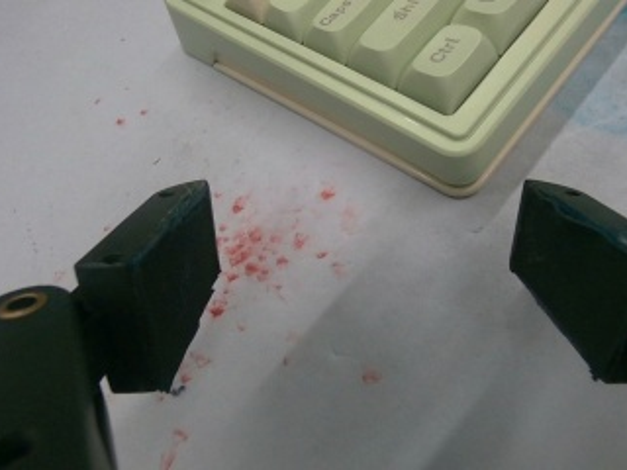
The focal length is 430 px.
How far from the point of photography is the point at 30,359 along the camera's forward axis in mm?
63

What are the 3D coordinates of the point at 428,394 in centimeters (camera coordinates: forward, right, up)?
(10.3, 2.8, -3.9)

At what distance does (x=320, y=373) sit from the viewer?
0.114 meters

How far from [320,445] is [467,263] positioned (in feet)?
0.199

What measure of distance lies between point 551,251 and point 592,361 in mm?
22

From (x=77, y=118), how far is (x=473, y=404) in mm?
203

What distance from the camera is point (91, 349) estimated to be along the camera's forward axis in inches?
2.85

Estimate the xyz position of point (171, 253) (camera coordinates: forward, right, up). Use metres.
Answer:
(0.085, -0.028, -0.004)

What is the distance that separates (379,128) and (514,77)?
0.038 meters

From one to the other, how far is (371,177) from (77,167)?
0.130 m

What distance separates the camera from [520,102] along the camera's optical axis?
0.109 meters

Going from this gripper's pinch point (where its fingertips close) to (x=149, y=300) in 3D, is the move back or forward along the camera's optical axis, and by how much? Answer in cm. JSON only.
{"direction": "back", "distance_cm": 3.0}

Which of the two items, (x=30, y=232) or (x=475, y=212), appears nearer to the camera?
(x=475, y=212)

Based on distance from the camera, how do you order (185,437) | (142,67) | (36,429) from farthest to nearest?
(142,67)
(185,437)
(36,429)

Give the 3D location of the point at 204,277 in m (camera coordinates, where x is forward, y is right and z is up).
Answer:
(0.101, -0.025, -0.010)

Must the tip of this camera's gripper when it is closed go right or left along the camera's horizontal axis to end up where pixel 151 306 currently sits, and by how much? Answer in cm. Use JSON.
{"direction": "left", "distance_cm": 4.1}

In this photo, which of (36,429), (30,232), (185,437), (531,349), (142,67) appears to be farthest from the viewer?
(142,67)

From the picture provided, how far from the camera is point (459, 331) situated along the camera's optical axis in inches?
4.18

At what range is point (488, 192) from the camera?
119 mm

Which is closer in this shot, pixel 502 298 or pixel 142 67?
pixel 502 298

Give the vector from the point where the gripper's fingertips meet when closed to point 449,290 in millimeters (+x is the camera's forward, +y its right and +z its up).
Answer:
(4, 24, -19)

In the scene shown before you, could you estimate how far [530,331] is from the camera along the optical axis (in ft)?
0.329

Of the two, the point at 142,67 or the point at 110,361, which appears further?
the point at 142,67

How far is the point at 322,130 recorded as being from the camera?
0.492 feet

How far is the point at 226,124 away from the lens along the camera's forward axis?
0.550ft

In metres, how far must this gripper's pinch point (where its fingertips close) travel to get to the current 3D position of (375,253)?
0.020
